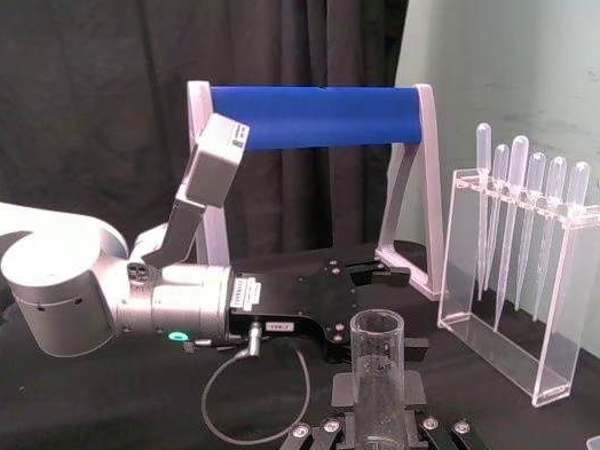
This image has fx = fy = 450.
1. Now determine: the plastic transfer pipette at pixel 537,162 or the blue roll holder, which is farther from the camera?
The blue roll holder
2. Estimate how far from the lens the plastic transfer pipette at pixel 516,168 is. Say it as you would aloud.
Seventeen inches
